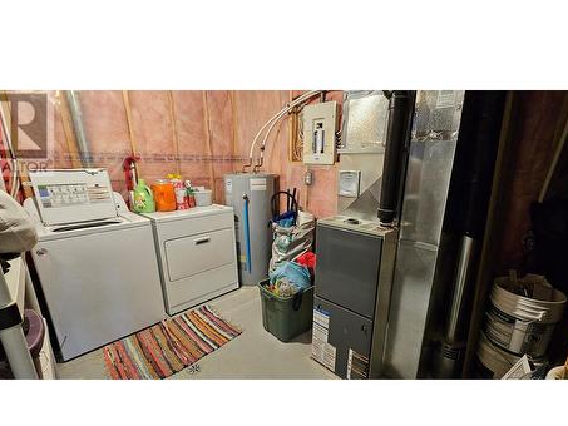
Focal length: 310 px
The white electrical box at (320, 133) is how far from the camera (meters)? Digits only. 2.214
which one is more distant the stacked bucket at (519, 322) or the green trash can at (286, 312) green trash can
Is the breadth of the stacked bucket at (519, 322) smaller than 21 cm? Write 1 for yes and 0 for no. 0
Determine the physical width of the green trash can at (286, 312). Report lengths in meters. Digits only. 0.408
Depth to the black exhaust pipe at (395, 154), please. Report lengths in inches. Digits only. 58.9
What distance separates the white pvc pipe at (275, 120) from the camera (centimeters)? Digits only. 263.7
